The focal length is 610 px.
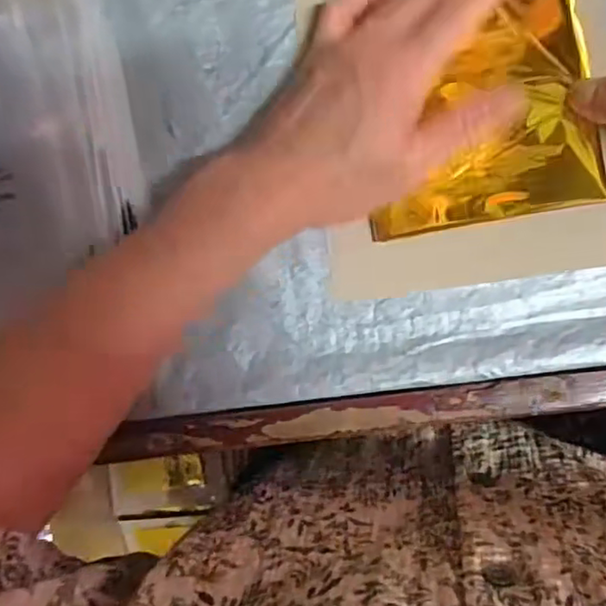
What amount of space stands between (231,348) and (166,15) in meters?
0.193

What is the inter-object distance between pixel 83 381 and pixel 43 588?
11.1 cm

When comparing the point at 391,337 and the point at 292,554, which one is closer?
the point at 292,554

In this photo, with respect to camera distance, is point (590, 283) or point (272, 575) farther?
point (590, 283)

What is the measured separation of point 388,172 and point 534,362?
0.437ft

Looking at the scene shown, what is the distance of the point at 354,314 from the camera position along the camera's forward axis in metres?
0.348

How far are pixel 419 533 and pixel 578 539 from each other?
0.075 metres

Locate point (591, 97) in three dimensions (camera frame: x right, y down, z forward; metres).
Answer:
(0.147, -0.104, 0.297)

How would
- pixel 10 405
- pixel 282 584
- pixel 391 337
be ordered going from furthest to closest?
pixel 391 337 > pixel 10 405 > pixel 282 584

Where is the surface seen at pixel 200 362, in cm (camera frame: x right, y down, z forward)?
(-5.6, 3.4, 35.6)

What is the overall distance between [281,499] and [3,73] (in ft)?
0.911

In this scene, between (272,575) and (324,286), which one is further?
(324,286)

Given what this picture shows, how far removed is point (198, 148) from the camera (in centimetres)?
35.9

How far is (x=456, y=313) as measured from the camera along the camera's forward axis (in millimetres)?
337

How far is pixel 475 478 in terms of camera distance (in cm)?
33.7

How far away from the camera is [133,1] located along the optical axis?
363 mm

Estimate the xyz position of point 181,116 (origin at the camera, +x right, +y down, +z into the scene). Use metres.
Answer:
(-0.066, -0.105, 0.359)

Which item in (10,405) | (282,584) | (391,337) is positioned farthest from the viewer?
(391,337)

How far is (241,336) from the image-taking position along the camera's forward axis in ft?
1.170

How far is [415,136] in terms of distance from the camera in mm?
284

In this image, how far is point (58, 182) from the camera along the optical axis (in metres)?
0.358

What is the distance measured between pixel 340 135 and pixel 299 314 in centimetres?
11.0

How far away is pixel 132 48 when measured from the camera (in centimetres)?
36.1
